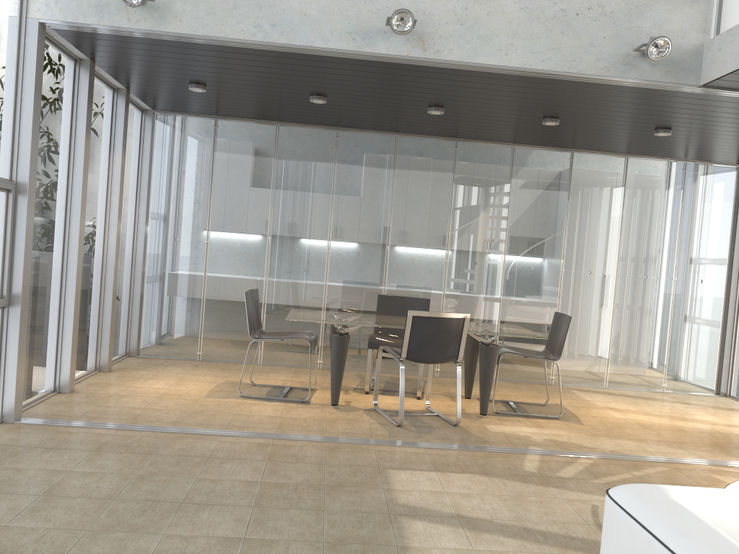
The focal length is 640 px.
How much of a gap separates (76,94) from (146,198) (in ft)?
6.43

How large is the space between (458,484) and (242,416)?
1890 millimetres

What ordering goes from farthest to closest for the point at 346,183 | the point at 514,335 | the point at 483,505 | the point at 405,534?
1. the point at 346,183
2. the point at 514,335
3. the point at 483,505
4. the point at 405,534

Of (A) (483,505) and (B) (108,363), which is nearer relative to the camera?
(A) (483,505)

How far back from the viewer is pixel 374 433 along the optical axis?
476cm

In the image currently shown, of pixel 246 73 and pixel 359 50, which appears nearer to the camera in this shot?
pixel 359 50

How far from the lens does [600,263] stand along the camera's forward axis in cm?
736

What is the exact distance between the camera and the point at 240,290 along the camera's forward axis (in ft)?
23.3

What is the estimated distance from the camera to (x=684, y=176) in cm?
734

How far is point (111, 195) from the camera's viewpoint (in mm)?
6073

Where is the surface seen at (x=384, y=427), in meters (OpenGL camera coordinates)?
(0.11, -1.17, -4.96)

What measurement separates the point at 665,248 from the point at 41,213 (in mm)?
6411

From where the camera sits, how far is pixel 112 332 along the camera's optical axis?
6.20 m

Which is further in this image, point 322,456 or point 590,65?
point 590,65

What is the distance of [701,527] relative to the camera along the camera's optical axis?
158 cm

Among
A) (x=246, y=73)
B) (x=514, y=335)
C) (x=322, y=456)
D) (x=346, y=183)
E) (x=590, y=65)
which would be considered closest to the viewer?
(x=322, y=456)

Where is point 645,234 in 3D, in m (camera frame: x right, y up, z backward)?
(3.18, 0.49, -7.38)

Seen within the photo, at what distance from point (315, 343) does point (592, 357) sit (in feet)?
11.2

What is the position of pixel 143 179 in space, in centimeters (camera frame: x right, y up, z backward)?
(-247, 106, -697)

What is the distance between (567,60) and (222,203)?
402 centimetres

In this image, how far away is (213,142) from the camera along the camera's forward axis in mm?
6996

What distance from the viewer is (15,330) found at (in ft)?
14.1

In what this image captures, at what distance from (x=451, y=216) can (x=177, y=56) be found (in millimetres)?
3494
